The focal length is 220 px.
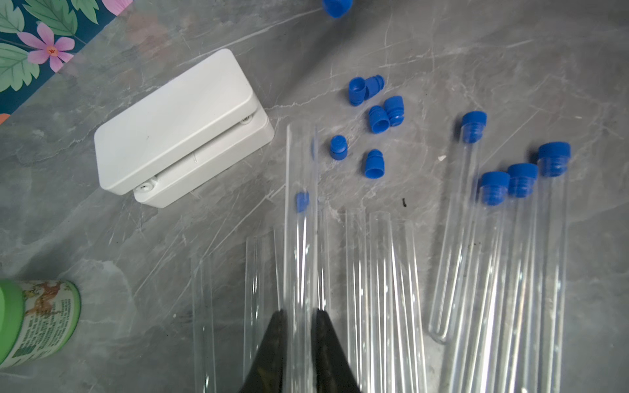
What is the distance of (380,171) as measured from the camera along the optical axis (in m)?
0.181

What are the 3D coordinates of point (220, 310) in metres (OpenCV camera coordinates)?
(-0.070, 0.087, 0.182)

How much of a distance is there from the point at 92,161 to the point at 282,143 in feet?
0.773

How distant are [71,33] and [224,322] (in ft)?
1.547

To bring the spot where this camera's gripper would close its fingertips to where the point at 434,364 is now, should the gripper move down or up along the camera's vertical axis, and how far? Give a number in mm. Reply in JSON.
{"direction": "down", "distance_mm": 52}

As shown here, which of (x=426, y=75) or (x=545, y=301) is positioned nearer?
(x=545, y=301)

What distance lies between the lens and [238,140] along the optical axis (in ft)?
0.644

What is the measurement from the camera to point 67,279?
8.74 inches

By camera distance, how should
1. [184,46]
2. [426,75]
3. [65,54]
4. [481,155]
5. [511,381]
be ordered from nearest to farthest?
[511,381], [481,155], [426,75], [184,46], [65,54]

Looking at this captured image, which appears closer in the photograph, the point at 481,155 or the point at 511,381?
the point at 511,381

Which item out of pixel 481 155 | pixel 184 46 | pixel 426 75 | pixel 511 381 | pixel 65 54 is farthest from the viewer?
pixel 65 54

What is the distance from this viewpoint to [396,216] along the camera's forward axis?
174mm

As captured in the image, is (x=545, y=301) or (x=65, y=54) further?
(x=65, y=54)

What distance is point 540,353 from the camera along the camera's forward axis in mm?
135

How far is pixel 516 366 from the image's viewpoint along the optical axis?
5.34 inches

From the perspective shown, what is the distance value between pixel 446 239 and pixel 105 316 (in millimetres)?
300

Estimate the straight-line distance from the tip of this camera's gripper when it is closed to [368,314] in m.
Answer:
0.084

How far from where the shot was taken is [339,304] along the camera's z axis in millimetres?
165

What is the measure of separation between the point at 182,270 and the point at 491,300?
24.1 cm

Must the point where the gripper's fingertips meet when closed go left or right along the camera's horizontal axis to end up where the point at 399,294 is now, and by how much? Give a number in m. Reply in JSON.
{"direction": "right", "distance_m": 0.068}

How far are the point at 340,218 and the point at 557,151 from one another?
6.18 inches

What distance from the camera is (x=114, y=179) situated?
0.174m

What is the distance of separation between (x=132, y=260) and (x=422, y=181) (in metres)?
0.273

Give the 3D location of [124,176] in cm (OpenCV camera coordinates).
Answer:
(-14.3, -1.6, 17.4)

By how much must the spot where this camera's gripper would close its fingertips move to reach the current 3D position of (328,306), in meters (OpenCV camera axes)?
(0.018, 0.026, 0.071)

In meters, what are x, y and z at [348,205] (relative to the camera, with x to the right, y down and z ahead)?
(0.036, 0.006, 0.185)

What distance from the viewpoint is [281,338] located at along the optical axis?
7.5cm
